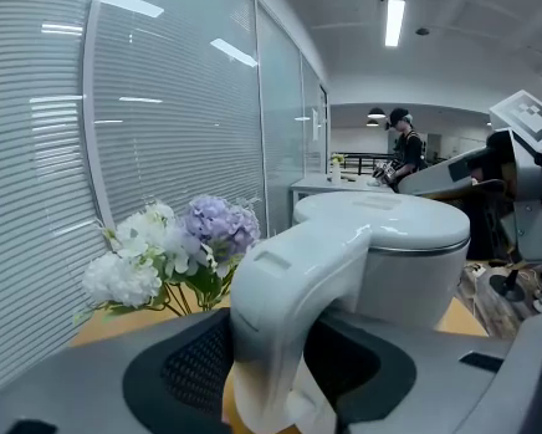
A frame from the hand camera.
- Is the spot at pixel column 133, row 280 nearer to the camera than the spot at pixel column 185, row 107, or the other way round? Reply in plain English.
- Depth-wise, of the spot at pixel column 185, row 107 and the spot at pixel column 133, row 280, the nearer is the spot at pixel column 133, row 280.
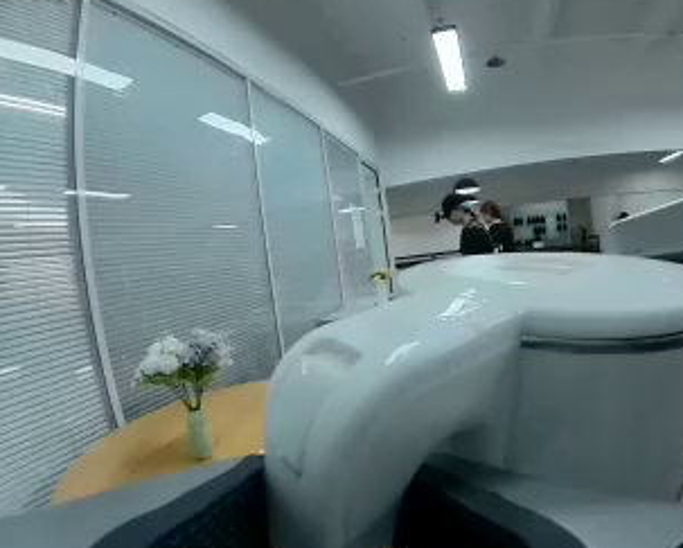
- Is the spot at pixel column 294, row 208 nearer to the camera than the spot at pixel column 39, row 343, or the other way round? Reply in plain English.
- Depth-wise, of the spot at pixel column 39, row 343 and the spot at pixel column 294, row 208, the nearer is the spot at pixel column 39, row 343.
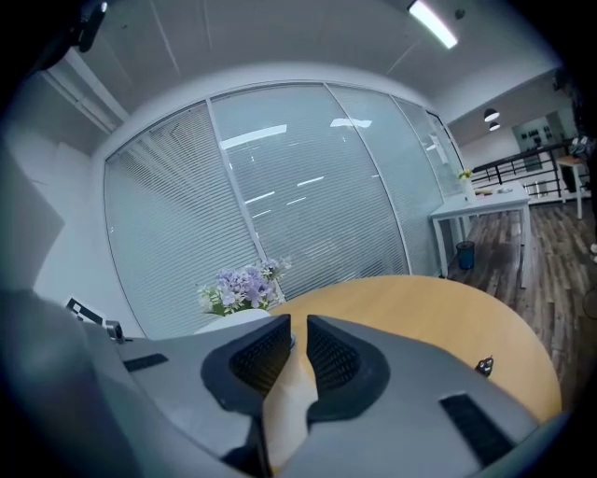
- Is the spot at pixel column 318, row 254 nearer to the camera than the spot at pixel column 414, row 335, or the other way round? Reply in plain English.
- Depth-wise, of the spot at pixel column 414, row 335 and the spot at pixel column 318, row 254, the nearer is the spot at pixel column 414, row 335.
